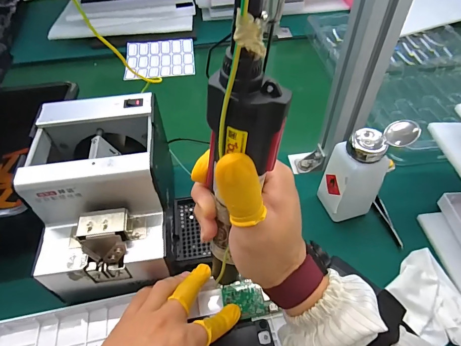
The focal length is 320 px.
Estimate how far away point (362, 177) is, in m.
0.35
